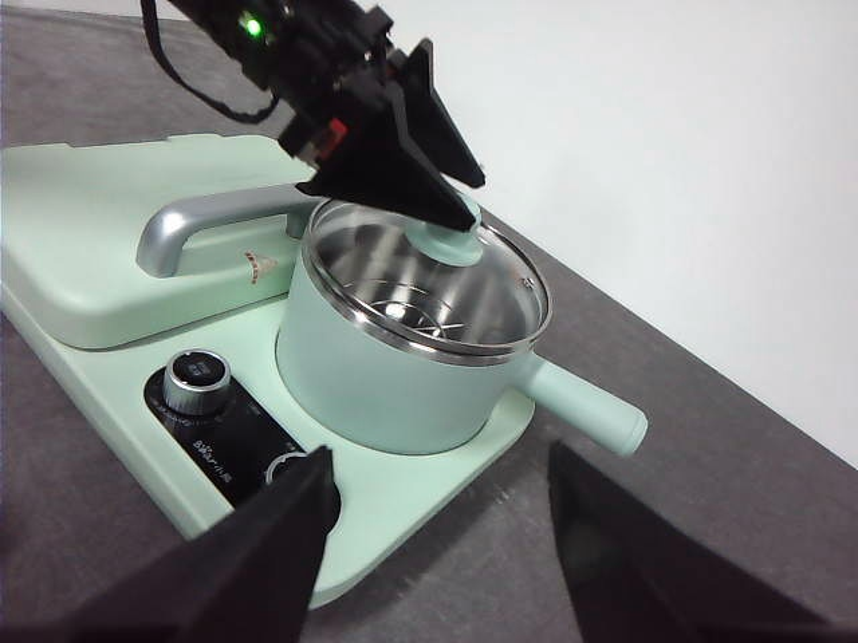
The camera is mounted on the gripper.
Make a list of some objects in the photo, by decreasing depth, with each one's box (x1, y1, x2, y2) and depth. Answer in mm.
1. light green electric cooker: [1, 135, 646, 605], 390 mm
2. light green cooking pot: [276, 201, 648, 455], 309 mm

